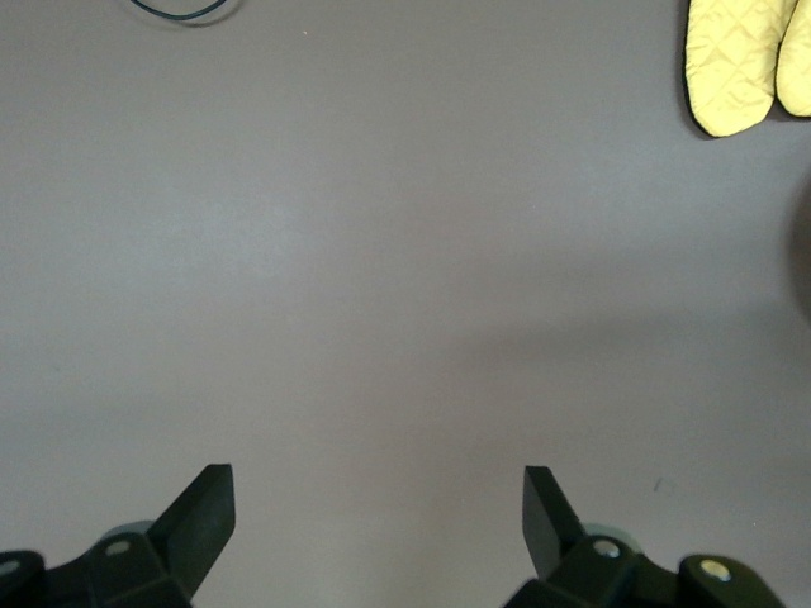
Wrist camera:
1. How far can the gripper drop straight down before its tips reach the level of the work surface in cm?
42.0 cm.
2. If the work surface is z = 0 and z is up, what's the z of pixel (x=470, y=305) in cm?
0.0 cm.
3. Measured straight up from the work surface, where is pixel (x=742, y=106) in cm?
1.6 cm.
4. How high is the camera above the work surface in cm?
57.5 cm.
